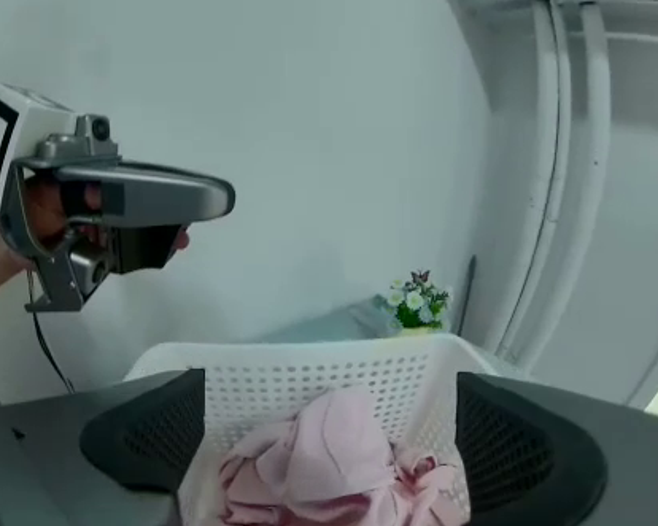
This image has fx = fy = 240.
I'd like the distance from the camera to point [148, 189]. Tell me briefly.

I'd say 10.9 centimeters.

I'm wondering how far point [267, 118] is from point [345, 59]. Tell me briefly.

Around 25.8 centimeters, point to point.

Which one is deeper in the image, point [363, 299] or point [345, 59]? Tell me briefly.

Point [363, 299] sits farther back.

the camera and point [429, 351] more than 10 centimeters apart? (Y/N)

Y

What's the straight distance from point [363, 299] over to point [148, 189]? Tell me briefly.

approx 71.5 centimeters

